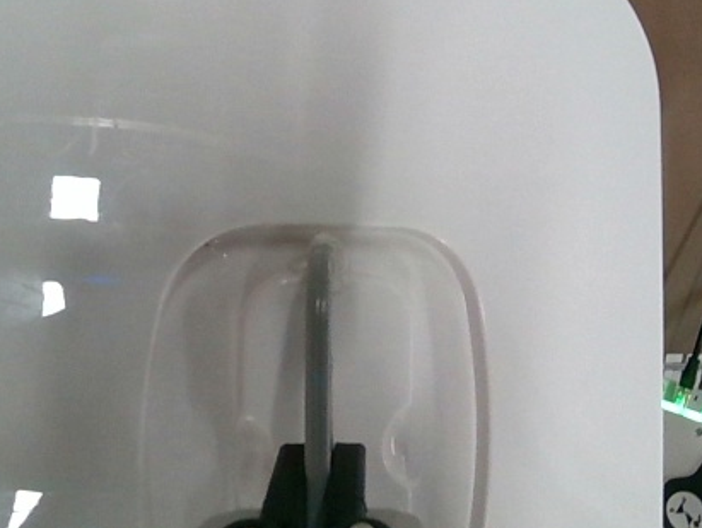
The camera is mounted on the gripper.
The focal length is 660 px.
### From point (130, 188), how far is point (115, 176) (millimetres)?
5 millimetres

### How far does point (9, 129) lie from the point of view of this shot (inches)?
6.7 inches

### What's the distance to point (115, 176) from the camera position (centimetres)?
17.9 centimetres

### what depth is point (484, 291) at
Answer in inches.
8.4 inches

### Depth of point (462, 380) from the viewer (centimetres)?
21.3 centimetres

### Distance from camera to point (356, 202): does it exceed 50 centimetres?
no

